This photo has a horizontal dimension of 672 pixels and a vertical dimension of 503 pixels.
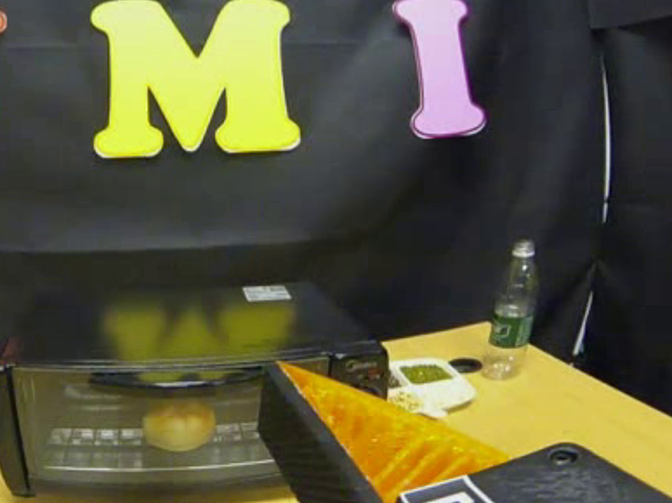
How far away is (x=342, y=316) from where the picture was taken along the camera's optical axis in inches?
20.12

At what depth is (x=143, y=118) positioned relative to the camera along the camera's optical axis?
2.452 feet

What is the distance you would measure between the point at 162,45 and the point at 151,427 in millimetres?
620

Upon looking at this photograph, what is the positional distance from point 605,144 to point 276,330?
2.779 feet

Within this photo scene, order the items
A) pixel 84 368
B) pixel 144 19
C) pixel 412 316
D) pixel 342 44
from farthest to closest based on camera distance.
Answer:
pixel 412 316, pixel 342 44, pixel 144 19, pixel 84 368

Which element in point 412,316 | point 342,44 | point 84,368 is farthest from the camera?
point 412,316

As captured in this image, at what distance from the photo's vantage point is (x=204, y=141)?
78.9cm

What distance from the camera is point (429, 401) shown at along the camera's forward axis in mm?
623

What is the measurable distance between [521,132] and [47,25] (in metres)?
0.85

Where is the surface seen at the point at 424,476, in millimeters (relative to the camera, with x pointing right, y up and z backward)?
(22, -51, -103)

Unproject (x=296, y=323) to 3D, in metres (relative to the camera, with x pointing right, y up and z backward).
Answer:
(-0.032, -0.072, -0.487)

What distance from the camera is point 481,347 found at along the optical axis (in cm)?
80.1

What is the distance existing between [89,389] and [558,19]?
101.3 cm

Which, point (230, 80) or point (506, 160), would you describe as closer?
point (230, 80)

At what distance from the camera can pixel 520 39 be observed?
0.94m

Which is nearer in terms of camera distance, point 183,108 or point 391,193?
point 183,108

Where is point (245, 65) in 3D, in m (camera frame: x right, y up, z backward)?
(-0.130, 0.322, -0.795)

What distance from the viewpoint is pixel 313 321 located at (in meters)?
0.49

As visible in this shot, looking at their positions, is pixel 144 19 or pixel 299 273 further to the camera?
pixel 299 273

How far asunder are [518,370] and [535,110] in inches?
21.43

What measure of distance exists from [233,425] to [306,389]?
0.33m

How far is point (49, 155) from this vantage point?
0.70m

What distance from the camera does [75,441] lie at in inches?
15.47
